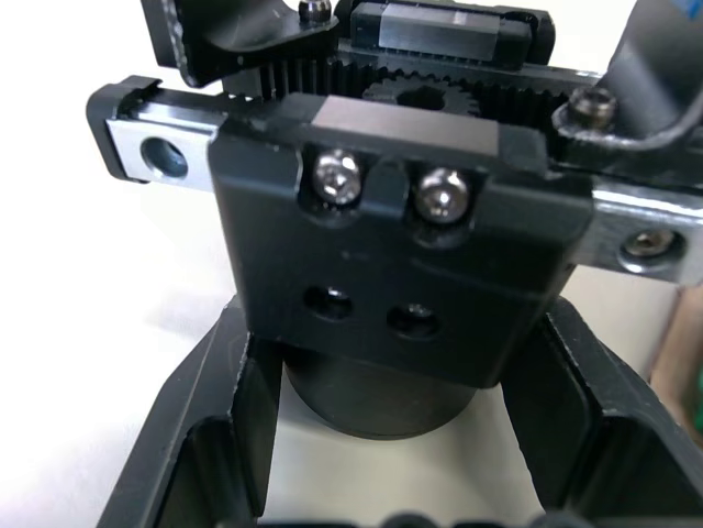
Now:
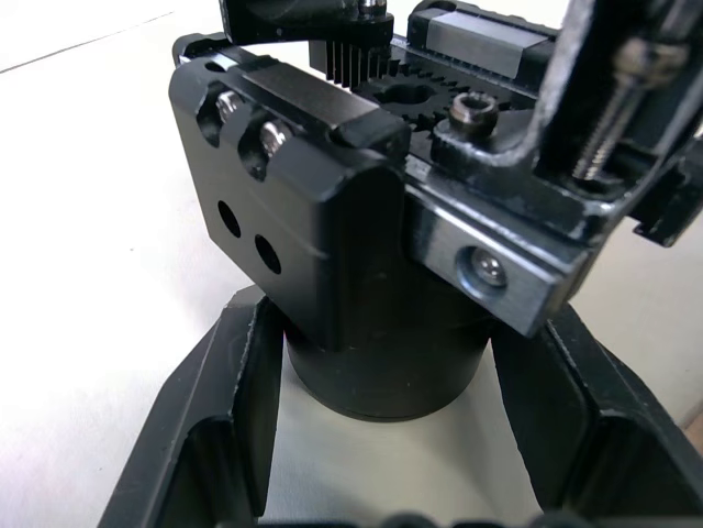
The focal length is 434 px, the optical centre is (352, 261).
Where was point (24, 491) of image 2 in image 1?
out of view
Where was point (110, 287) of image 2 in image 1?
[55, 393]
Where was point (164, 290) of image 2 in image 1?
[126, 377]
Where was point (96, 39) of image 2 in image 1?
out of view
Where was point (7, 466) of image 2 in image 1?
out of view
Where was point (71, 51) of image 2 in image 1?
out of view
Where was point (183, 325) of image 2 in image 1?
hidden
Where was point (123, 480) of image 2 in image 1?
on the gripper
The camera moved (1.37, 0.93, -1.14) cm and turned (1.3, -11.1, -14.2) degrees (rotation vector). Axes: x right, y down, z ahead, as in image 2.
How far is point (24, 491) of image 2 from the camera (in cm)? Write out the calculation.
Same point in image 1: out of view, so can't triangulate
Depth by eye ≈ 8.2 cm
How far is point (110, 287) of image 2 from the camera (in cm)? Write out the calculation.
Same point in image 1: (55, 393)
Lens distortion: small
With the camera's turn undone = (55, 393) rotated by (-1.3, 11.1, 14.2) degrees = (142, 329)
Shift in y = 329 − 287 = 42 px
Pixels from centre = 329 − 261 = 68 px
Depth = (focal length × move down − pixels from centre × move ahead) ÷ shift = (434 × 0.93 − 68 × (-1.14)) ÷ 42 = (403.62 − (-77.52)) ÷ 42 = 481.14 ÷ 42 = 11.5 cm
